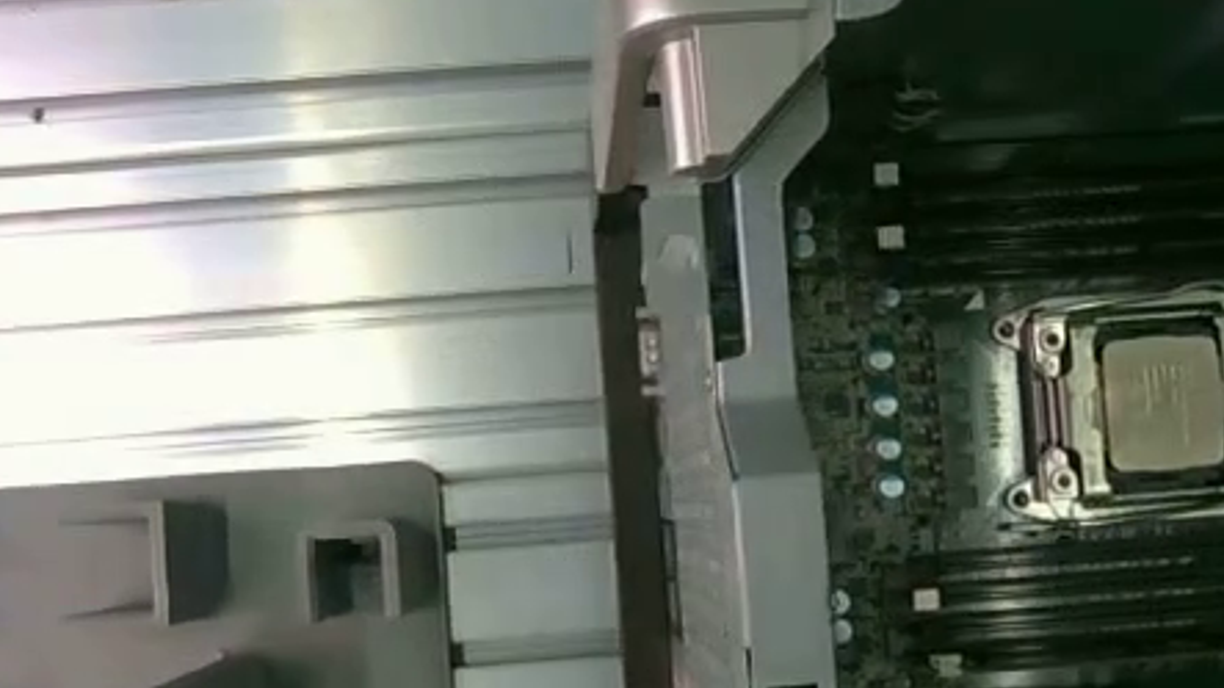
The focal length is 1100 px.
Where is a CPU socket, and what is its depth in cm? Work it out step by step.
Location: (1150, 388)
Opposite edges: (1140, 293), (1161, 514)
Size in the image = sqrt((1161 - 1140)^2 + (514 - 293)^2) = 222 px
Physical size ≈ 7.3 cm
Distance from the camera = focal length * physical size / size in the image = 1100 * 7.3 / 222 = 36.2 cm
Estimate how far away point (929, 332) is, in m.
0.36
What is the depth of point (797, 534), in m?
0.20
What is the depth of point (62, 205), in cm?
37.4
